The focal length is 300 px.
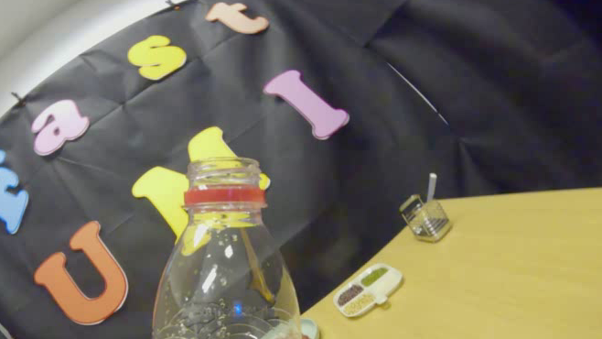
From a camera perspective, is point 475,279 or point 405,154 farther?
point 405,154

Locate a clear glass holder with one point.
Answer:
[424, 218]

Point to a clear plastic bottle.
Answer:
[228,333]

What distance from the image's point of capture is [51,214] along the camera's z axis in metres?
0.707

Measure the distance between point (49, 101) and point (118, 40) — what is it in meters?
0.398

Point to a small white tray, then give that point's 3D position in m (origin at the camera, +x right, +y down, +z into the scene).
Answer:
[368, 289], at (0.168, 0.299, 0.630)

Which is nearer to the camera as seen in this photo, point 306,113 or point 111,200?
point 111,200

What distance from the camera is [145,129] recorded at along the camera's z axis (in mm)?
868

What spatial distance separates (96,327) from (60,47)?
140.1cm

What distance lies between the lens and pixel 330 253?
0.833 metres

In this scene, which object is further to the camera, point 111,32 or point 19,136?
point 111,32

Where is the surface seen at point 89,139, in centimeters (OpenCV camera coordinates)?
(-67.5, -15.7, 81.7)

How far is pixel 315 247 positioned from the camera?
829 millimetres

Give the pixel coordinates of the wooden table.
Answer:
(546, 287)

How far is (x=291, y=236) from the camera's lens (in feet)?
2.706

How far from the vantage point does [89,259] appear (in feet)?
2.249

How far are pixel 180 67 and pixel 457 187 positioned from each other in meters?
1.096

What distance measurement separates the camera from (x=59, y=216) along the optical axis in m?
0.711

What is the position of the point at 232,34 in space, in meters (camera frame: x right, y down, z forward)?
(-0.217, -0.629, 1.062)

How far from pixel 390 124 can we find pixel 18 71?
1.633m

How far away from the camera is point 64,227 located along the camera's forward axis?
703mm
